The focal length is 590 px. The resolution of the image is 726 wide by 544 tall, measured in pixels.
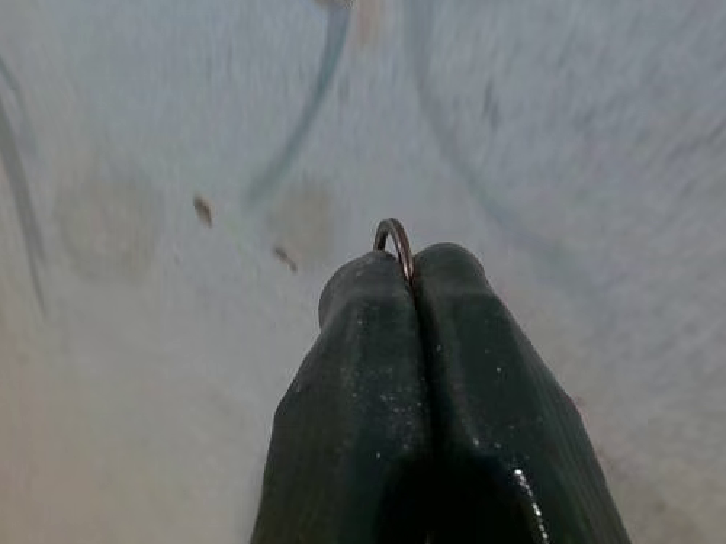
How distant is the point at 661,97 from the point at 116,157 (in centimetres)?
18.0

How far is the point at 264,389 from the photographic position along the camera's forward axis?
0.618 ft

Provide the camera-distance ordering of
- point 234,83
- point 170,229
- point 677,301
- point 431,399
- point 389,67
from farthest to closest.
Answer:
point 170,229
point 234,83
point 389,67
point 677,301
point 431,399

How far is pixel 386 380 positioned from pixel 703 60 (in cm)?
7.4

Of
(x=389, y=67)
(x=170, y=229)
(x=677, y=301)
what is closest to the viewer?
(x=677, y=301)

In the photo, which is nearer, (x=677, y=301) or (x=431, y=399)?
(x=431, y=399)

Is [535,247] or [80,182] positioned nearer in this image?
[535,247]

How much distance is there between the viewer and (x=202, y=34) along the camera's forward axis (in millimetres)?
161

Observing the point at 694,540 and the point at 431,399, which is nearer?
the point at 431,399

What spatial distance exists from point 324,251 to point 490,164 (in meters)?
0.055

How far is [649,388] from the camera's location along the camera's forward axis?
111mm

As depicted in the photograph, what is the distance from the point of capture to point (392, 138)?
132mm

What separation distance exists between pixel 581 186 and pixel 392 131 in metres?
0.045

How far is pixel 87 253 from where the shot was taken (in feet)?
0.794

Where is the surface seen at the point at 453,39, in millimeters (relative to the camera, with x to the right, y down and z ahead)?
(18, -48, 116)

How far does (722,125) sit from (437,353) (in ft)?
0.206

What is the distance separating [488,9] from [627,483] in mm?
100

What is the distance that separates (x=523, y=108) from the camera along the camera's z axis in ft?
0.363

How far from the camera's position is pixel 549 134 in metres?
0.109

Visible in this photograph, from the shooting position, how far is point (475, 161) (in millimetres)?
120

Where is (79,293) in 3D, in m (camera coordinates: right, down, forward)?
(-0.126, 0.009, 0.257)

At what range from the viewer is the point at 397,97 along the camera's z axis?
0.128 m

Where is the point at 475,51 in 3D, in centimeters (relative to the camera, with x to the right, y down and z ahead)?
(2.2, -4.5, 11.3)
